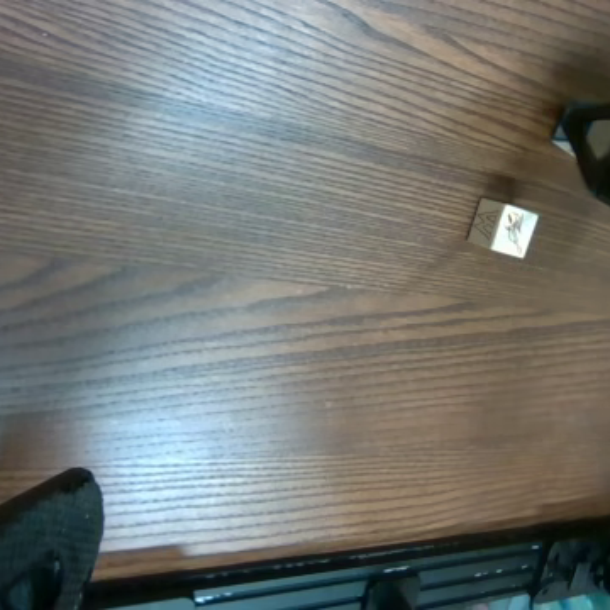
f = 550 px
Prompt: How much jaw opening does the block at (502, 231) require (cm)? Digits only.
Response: 4.0

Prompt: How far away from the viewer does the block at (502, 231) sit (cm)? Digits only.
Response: 35.4

